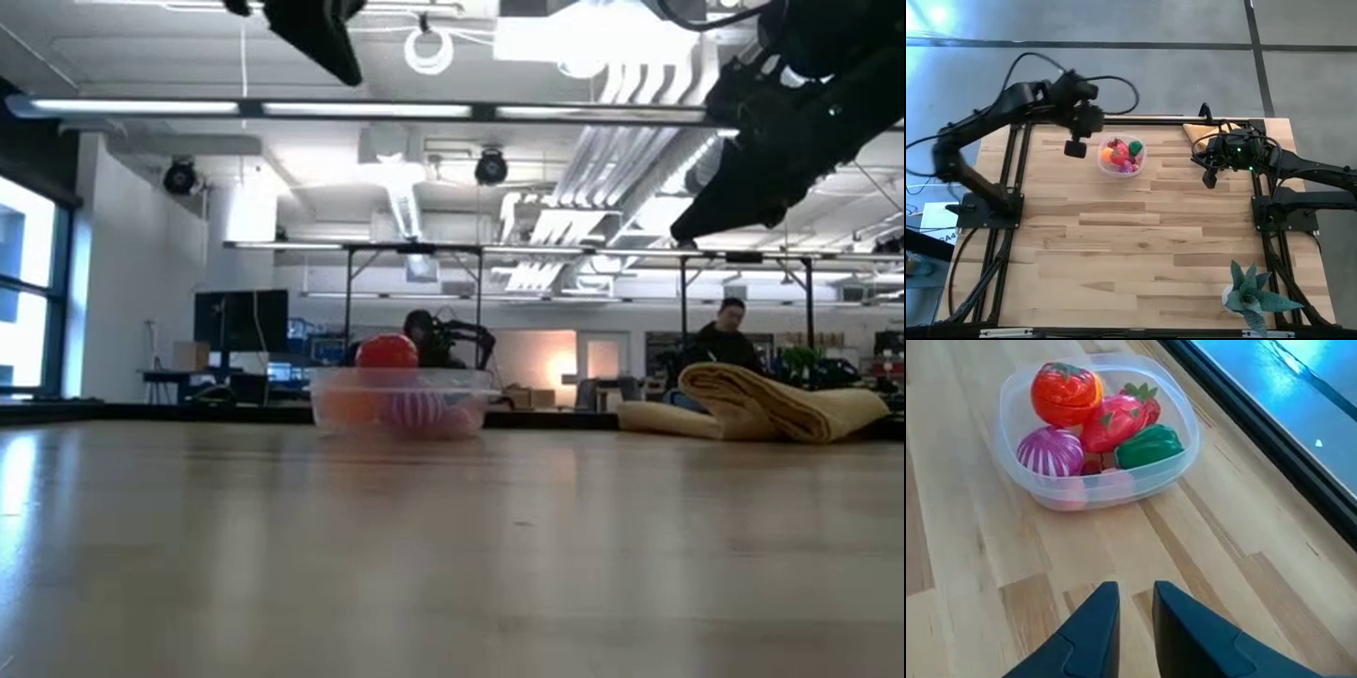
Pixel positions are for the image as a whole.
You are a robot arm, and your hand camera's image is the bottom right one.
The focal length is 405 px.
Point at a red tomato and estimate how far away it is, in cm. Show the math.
Pixel: (1067, 390)
Endpoints: (1032, 385), (1098, 407)
Size in pixels = √((1098 - 1032)² + (407 - 385)²) = 70 px
Real size ≈ 5.8 cm
Distance from the camera = focal length × real size / size in pixels = 405 × 5.8 / 70 = 33.6 cm
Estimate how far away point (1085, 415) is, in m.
0.348
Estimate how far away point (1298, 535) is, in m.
0.331
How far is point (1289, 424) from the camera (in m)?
1.810
